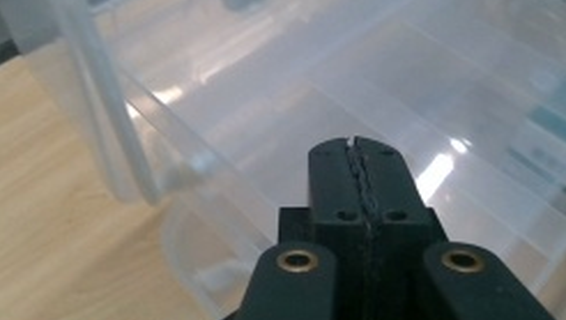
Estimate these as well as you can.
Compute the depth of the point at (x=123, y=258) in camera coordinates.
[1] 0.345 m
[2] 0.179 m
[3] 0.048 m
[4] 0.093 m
1
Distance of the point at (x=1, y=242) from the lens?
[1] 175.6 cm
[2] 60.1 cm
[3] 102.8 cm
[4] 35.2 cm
4
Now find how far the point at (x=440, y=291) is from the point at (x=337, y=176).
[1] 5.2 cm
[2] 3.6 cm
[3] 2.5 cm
2
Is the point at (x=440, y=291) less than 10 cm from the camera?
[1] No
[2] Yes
2
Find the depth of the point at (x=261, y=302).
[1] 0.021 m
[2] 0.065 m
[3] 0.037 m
2
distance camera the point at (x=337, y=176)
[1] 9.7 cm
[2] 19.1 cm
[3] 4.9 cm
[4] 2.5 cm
1
